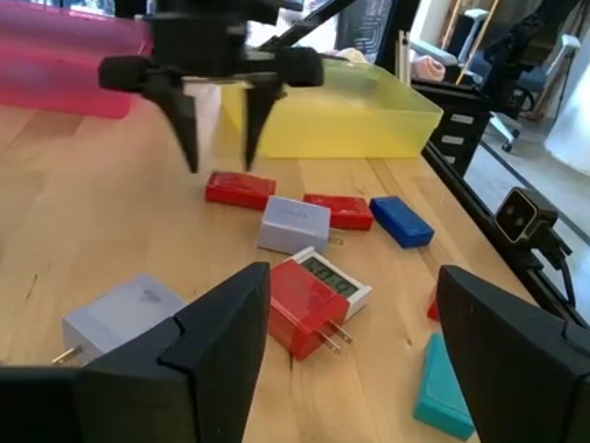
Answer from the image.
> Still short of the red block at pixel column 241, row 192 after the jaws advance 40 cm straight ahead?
No
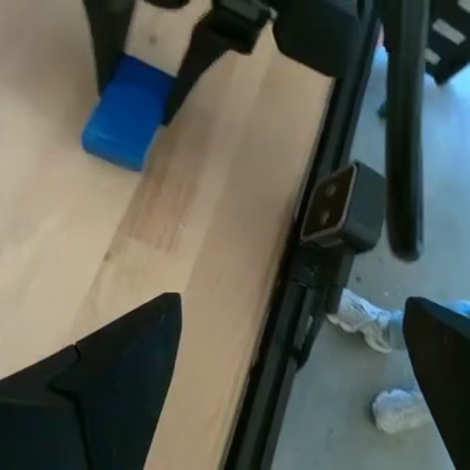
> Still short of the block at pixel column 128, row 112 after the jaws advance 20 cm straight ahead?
No
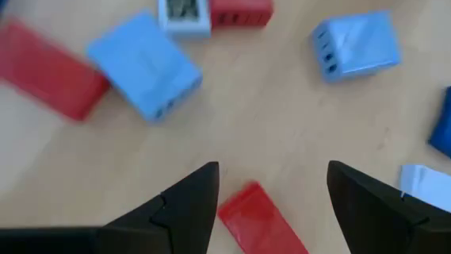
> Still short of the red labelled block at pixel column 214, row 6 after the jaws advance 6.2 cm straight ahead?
Yes
